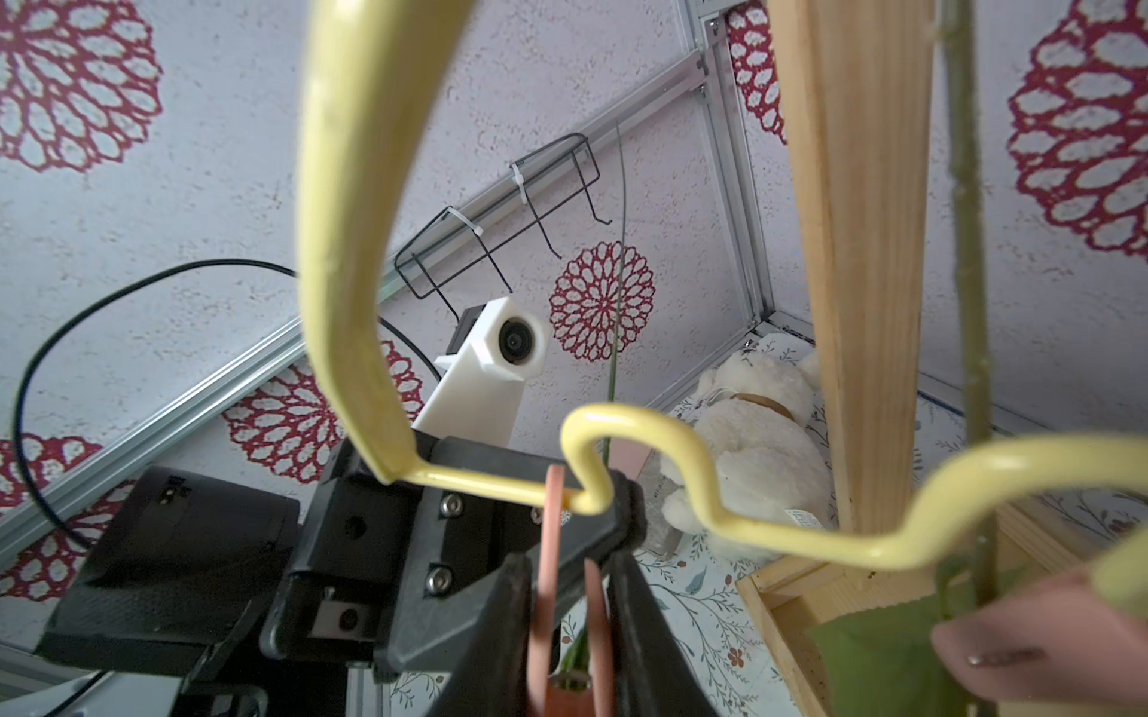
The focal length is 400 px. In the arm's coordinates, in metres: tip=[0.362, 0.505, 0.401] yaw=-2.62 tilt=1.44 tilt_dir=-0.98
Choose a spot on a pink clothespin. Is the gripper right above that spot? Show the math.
Pink clothespin: pixel (549, 527)
Going straight down, the gripper lands at: (572, 579)
Error right in the image ≈ 0.003 m
Error up in the image ≈ 0.002 m
Image right, in the arm's axes = (cos(yaw), sin(yaw)) = (cos(-2.62), sin(-2.62)) = (-0.867, -0.498)
Image up, in the arm's axes = (-sin(yaw), cos(yaw)) = (0.498, -0.867)
Move = error right × image right + error up × image up = 0.003 × (-0.867, -0.498) + 0.002 × (0.498, -0.867) = (-0.002, -0.003) m
Goal = tip + move = (0.362, 0.505) + (-0.002, -0.003) = (0.360, 0.502) m
Length of the move = √((-0.002)² + (-0.003)²) = 0.004 m
Lined up (within 0.02 m)? 0.004 < 0.02, so yes
